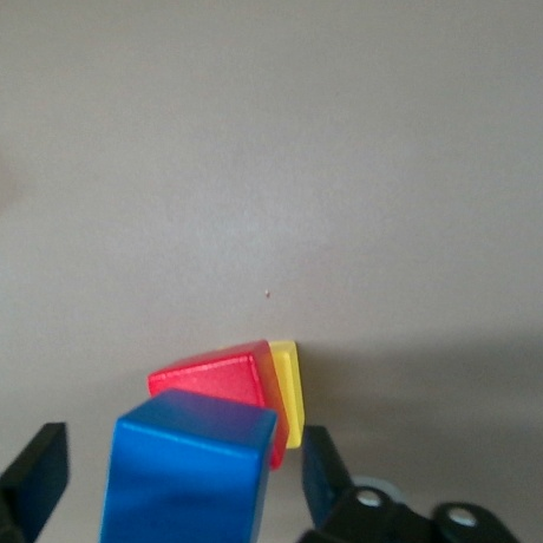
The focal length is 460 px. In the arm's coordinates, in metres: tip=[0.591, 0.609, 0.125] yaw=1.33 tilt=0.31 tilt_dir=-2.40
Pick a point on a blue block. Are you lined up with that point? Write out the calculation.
Blue block: at (189, 456)
Where the gripper would land: (190, 441)
Offset right in the picture ≈ 0.008 m
Offset up in the picture ≈ 0.003 m
Picture right, in the arm's axes = (cos(yaw), sin(yaw)) = (cos(1.33), sin(1.33)) = (0.238, 0.971)
Picture up, in the arm's axes = (-sin(yaw), cos(yaw)) = (-0.971, 0.238)
Move = offset right * picture right + offset up * picture up = 0.008 * (0.238, 0.971) + 0.003 * (-0.971, 0.238) = (-0.001, 0.008) m
Goal = tip + move = (0.591, 0.609) + (-0.001, 0.008) = (0.590, 0.617) m
Distance to move = sqrt((-0.001)^2 + 0.008^2) = 0.008 m
Lined up (within 0.02 m)? 0.008 < 0.02, so yes
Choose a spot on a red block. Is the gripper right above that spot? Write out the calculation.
Red block: at (236, 373)
Where the gripper would land: (190, 441)
Offset right in the picture ≈ 0.011 m
Offset up in the picture ≈ 0.020 m
Picture right, in the arm's axes = (cos(yaw), sin(yaw)) = (cos(1.33), sin(1.33)) = (0.238, 0.971)
Picture up, in the arm's axes = (-sin(yaw), cos(yaw)) = (-0.971, 0.238)
Move = offset right * picture right + offset up * picture up = 0.011 * (0.238, 0.971) + 0.020 * (-0.971, 0.238) = (-0.017, 0.015) m
Goal = tip + move = (0.591, 0.609) + (-0.017, 0.015) = (0.574, 0.624) m
Distance to move = sqrt((-0.017)^2 + 0.015^2) = 0.023 m
Lined up (within 0.02 m)? 0.023 >= 0.02, so no
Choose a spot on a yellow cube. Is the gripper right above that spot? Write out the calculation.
Yellow cube: at (283, 349)
Where the gripper would land: (190, 441)
Offset right in the picture ≈ 0.024 m
Offset up in the picture ≈ 0.024 m
Picture right, in the arm's axes = (cos(yaw), sin(yaw)) = (cos(1.33), sin(1.33)) = (0.238, 0.971)
Picture up, in the arm's axes = (-sin(yaw), cos(yaw)) = (-0.971, 0.238)
Move = offset right * picture right + offset up * picture up = 0.024 * (0.238, 0.971) + 0.024 * (-0.971, 0.238) = (-0.018, 0.029) m
Goal = tip + move = (0.591, 0.609) + (-0.018, 0.029) = (0.573, 0.638) m
Distance to move = sqrt((-0.018)^2 + 0.029^2) = 0.034 m
Lined up (within 0.02 m)? 0.034 >= 0.02, so no
